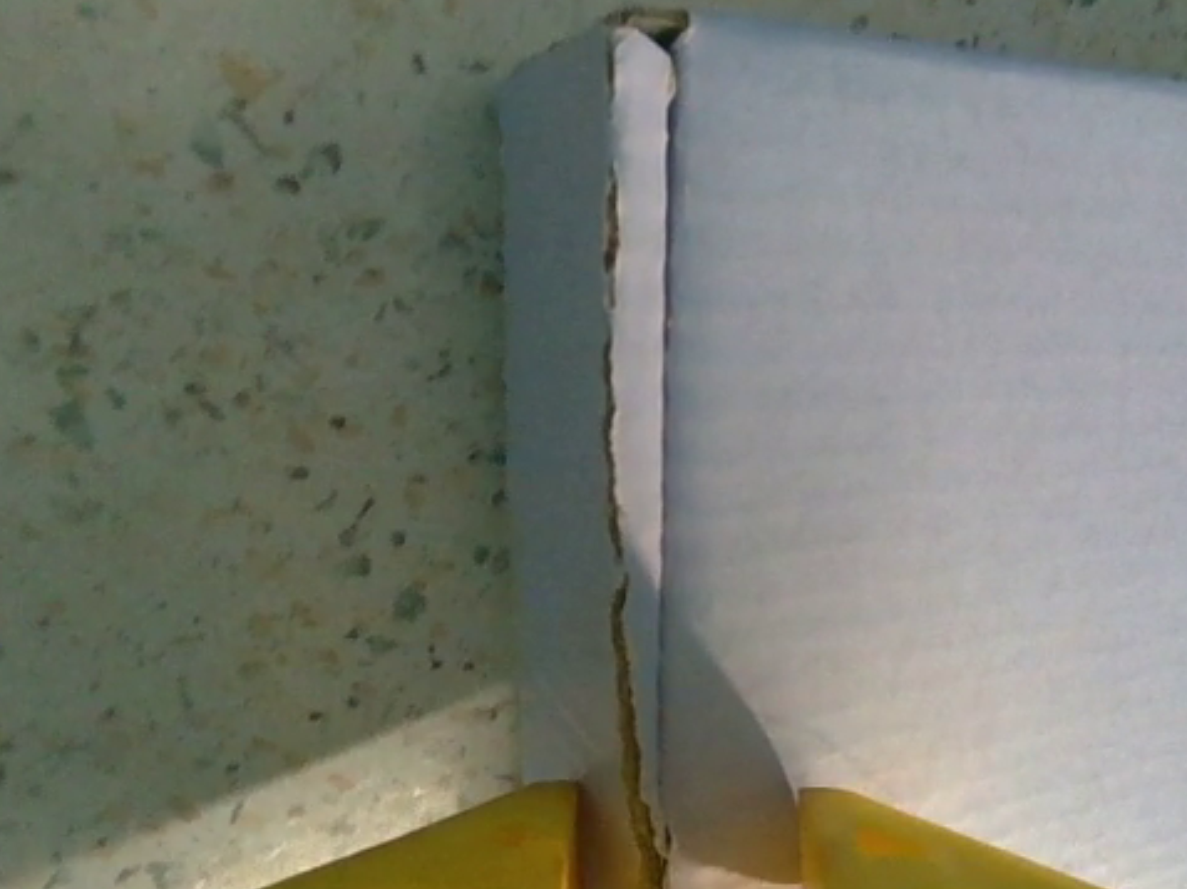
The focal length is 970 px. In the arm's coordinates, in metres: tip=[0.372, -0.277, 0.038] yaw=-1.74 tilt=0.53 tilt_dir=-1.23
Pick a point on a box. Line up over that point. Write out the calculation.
Box: at (1051, 465)
Where the gripper would land: (690, 842)
Offset right in the image ~ 0.043 m
Offset up in the image ~ 0.034 m
Image right, in the arm's axes = (cos(yaw), sin(yaw)) = (cos(-1.74), sin(-1.74)) = (-0.168, -0.986)
Image up, in the arm's axes = (-sin(yaw), cos(yaw)) = (0.986, -0.168)
Move = offset right * image right + offset up * image up = 0.043 * (-0.168, -0.986) + 0.034 * (0.986, -0.168) = (0.026, -0.048) m
New position = tip + move = (0.372, -0.277) + (0.026, -0.048) = (0.398, -0.325) m
Length of the move = sqrt(0.026**2 + (-0.048)**2) = 0.055 m
Lined up before moving (within 0.02 m)? 0.055 >= 0.02, so no
